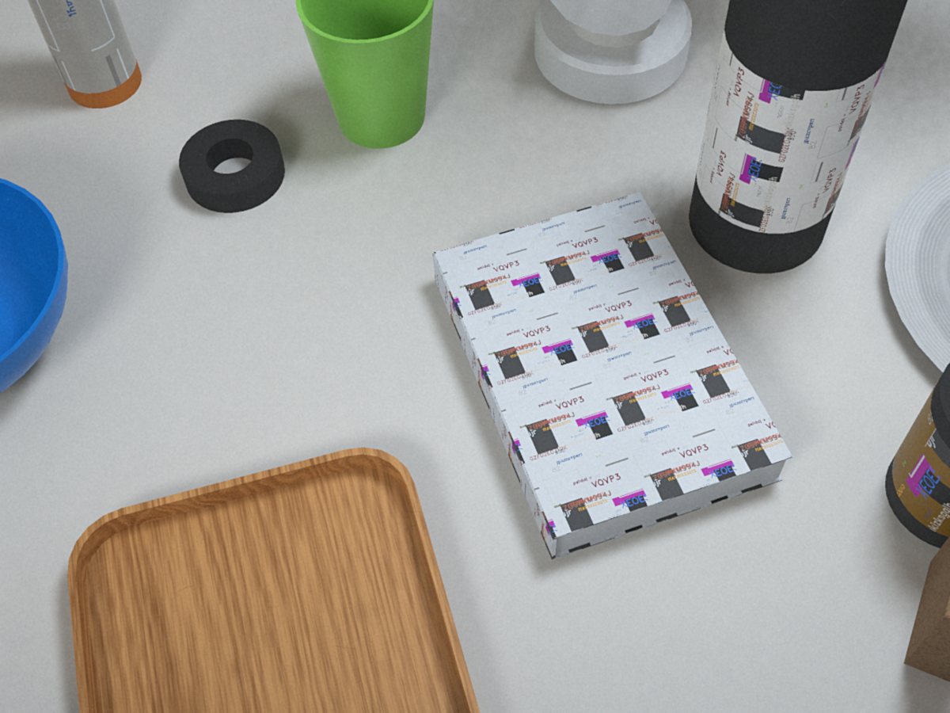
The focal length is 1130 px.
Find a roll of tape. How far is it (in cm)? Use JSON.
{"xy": [237, 184], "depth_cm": 74.8}
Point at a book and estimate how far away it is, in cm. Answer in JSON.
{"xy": [606, 374], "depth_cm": 64.7}
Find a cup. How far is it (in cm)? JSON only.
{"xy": [372, 69], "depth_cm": 71.4}
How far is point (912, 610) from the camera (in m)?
0.59
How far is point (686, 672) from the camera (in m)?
0.58
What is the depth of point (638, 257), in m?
0.69
